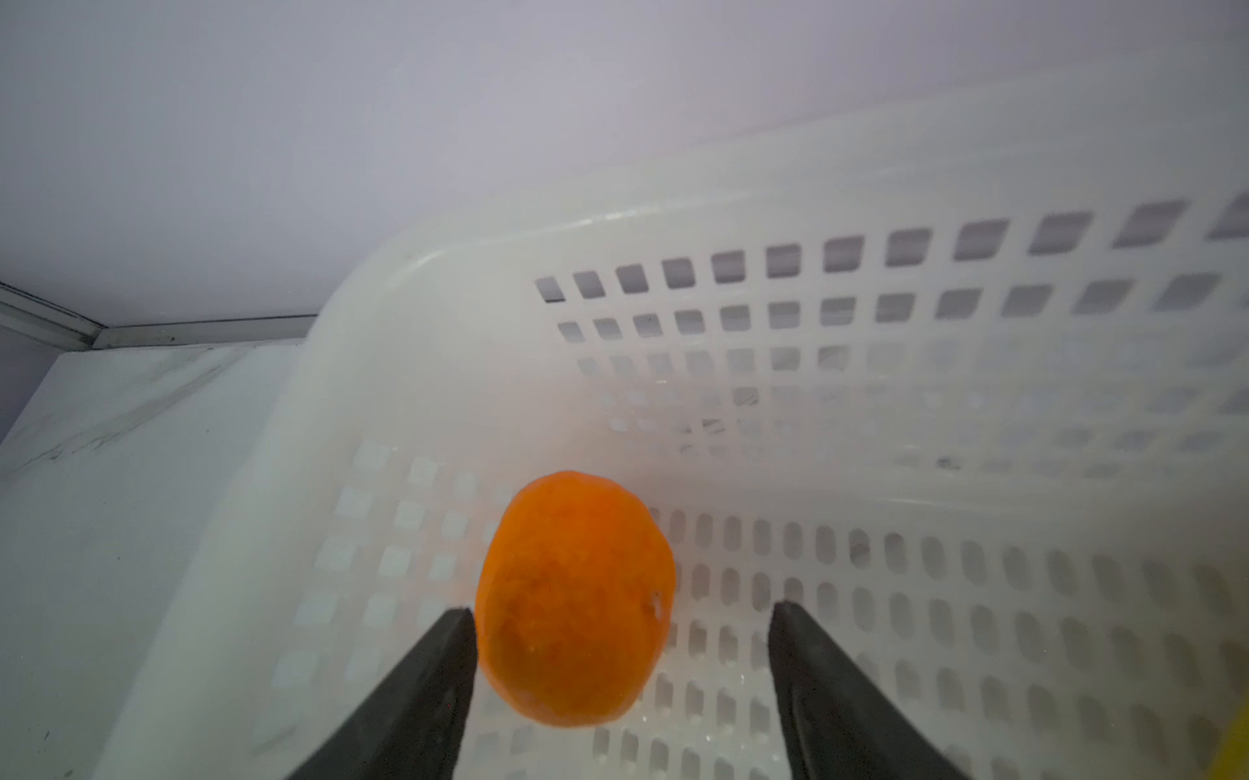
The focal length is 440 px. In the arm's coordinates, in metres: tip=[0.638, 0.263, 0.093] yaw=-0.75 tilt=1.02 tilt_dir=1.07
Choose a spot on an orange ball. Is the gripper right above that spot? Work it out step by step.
Orange ball: pixel (579, 572)
Where the gripper would land: (627, 627)
Offset right in the picture ≈ -0.009 m
Offset up in the picture ≈ 0.011 m
Picture right, in the arm's axes = (cos(yaw), sin(yaw)) = (cos(-0.75), sin(-0.75)) = (0.732, -0.682)
Picture up, in the arm's axes = (-sin(yaw), cos(yaw)) = (0.682, 0.732)
Move = offset right * picture right + offset up * picture up = -0.009 * (0.732, -0.682) + 0.011 * (0.682, 0.732) = (0.001, 0.014) m
Goal = tip + move = (0.638, 0.263) + (0.001, 0.014) = (0.639, 0.277) m
Length of the move = sqrt(0.001^2 + 0.014^2) = 0.014 m
Lined up (within 0.02 m)? 0.014 < 0.02, so yes
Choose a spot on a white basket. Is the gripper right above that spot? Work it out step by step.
White basket: pixel (886, 334)
Where the gripper would land: (627, 627)
Offset right in the picture ≈ 0.065 m
Offset up in the picture ≈ 0.050 m
Picture right, in the arm's axes = (cos(yaw), sin(yaw)) = (cos(-0.75), sin(-0.75)) = (0.732, -0.682)
Picture up, in the arm's axes = (-sin(yaw), cos(yaw)) = (0.682, 0.732)
Move = offset right * picture right + offset up * picture up = 0.065 * (0.732, -0.682) + 0.050 * (0.682, 0.732) = (0.082, -0.008) m
Goal = tip + move = (0.638, 0.263) + (0.082, -0.008) = (0.720, 0.255) m
Length of the move = sqrt(0.082^2 + (-0.008)^2) = 0.082 m
Lined up (within 0.02 m)? 0.082 >= 0.02, so no
